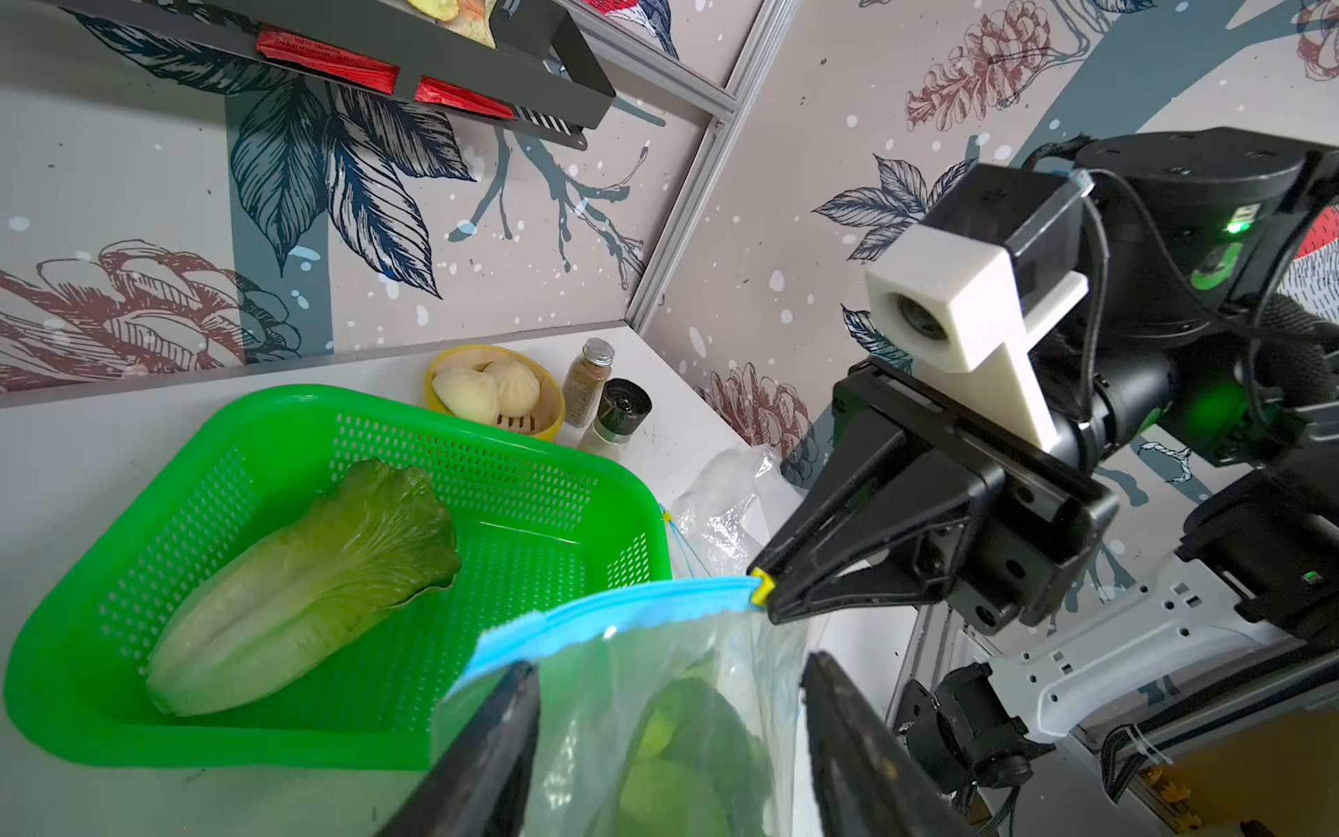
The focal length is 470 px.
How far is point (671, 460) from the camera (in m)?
0.725
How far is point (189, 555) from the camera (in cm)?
32.4
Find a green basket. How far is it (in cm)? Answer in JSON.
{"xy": [560, 530], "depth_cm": 52.0}
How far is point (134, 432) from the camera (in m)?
0.409
